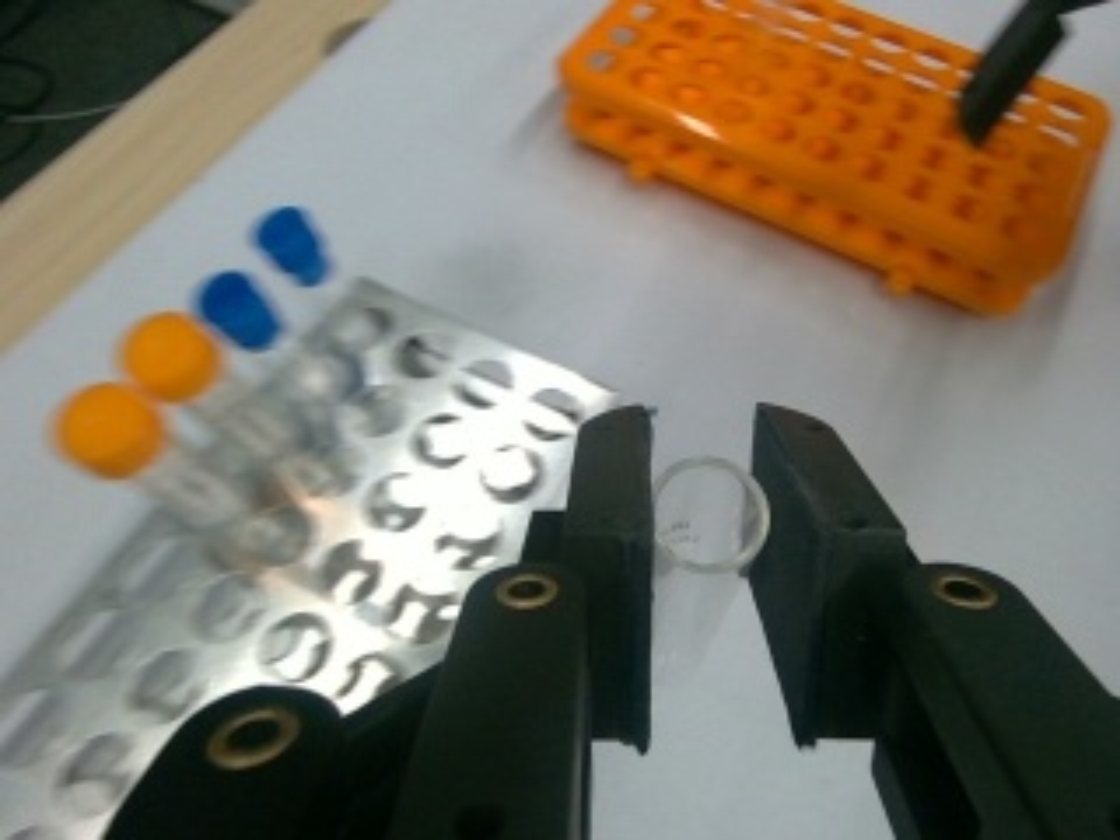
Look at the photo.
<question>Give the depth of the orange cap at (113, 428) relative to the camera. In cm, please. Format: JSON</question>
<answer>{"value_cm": 17.1}</answer>
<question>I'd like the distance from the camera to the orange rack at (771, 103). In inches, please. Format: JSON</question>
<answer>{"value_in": 13.7}</answer>
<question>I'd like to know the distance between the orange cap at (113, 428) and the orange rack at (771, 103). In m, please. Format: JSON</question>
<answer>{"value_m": 0.293}</answer>
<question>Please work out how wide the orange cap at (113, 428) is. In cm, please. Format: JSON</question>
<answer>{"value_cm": 2.2}</answer>
